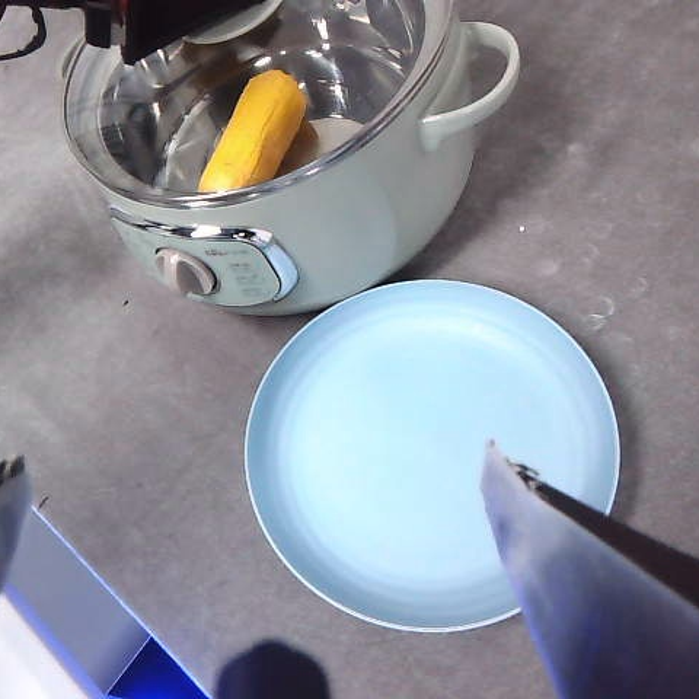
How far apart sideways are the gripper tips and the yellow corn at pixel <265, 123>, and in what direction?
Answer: 0.3 centimeters to the right
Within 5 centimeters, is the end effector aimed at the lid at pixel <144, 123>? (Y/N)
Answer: N
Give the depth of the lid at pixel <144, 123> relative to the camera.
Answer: 46.3 centimeters
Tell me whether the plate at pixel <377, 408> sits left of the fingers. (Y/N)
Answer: N
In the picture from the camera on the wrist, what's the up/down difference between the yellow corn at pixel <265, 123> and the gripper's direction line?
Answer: 5.4 centimeters up
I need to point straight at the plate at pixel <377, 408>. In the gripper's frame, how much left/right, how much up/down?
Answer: 7.1 centimeters to the right, 10.6 centimeters down
